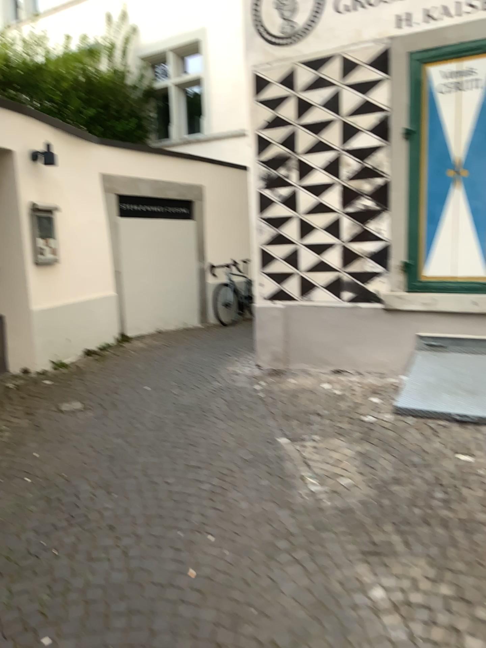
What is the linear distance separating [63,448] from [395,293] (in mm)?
2930

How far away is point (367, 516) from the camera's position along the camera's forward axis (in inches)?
109

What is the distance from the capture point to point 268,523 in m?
2.73

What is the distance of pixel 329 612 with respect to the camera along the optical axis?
212cm

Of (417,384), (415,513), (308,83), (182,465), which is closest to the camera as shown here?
(415,513)

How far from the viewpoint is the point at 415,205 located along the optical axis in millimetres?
4465

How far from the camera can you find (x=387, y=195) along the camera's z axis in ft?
15.0

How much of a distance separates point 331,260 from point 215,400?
164cm

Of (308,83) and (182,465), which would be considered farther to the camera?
(308,83)

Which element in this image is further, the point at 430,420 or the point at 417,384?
the point at 417,384

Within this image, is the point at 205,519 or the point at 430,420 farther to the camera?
the point at 430,420

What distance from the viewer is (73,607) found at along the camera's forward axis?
6.89ft

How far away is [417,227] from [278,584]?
3180 mm

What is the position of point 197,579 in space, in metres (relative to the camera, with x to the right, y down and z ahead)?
(-0.20, 1.09, 2.28)

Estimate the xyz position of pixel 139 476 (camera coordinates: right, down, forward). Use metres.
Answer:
(-0.62, 0.91, 3.20)

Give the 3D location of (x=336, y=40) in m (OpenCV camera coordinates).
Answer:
(0.80, -2.44, 4.68)

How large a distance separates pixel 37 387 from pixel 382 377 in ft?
10.1

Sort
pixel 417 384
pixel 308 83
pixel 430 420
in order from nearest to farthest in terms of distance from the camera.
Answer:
pixel 430 420
pixel 417 384
pixel 308 83

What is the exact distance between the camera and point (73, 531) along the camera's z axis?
2609mm

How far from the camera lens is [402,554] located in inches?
96.5

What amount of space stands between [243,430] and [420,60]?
3216 mm

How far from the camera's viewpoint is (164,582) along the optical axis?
7.41 feet

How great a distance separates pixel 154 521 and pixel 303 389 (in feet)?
7.49
